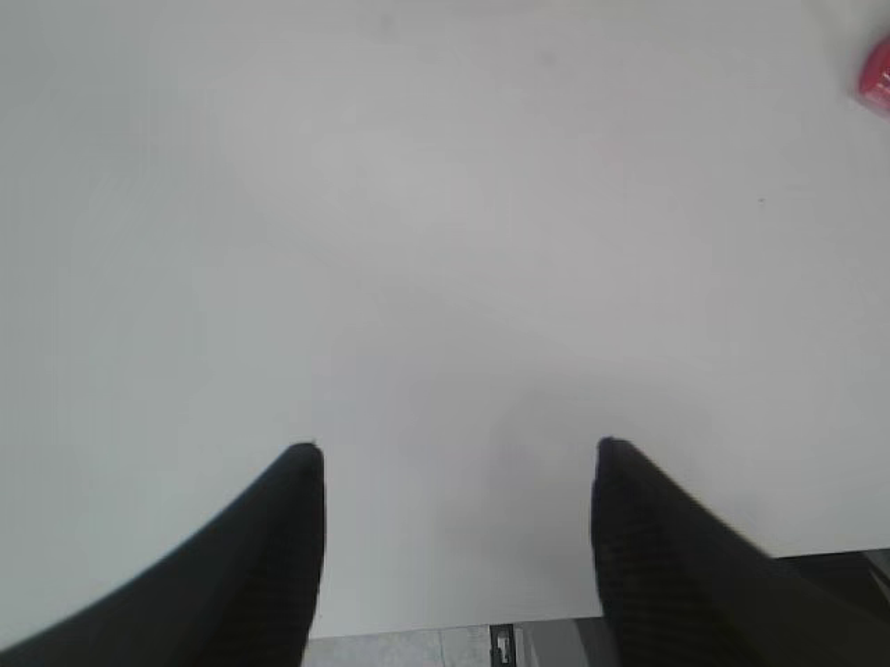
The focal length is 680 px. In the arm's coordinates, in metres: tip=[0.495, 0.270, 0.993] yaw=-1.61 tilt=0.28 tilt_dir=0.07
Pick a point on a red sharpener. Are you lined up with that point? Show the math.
Red sharpener: pixel (876, 71)
Going straight down, the gripper lands at: (466, 334)
Gap right in the picture ≈ 0.189 m
Gap up in the picture ≈ 0.128 m
Picture right, in the arm's axes = (cos(yaw), sin(yaw)) = (cos(-1.61), sin(-1.61)) = (-0.039, -0.999)
Picture up, in the arm's axes = (-sin(yaw), cos(yaw)) = (0.999, -0.039)
Move = gap right × picture right + gap up × picture up = 0.189 × (-0.039, -0.999) + 0.128 × (0.999, -0.039) = (0.121, -0.194) m
Goal = tip + move = (0.495, 0.270) + (0.121, -0.194) = (0.616, 0.076) m
Distance to move = √(0.121² + (-0.194)²) = 0.229 m
Lined up (within 0.02 m)? 0.229 ≥ 0.02, so no
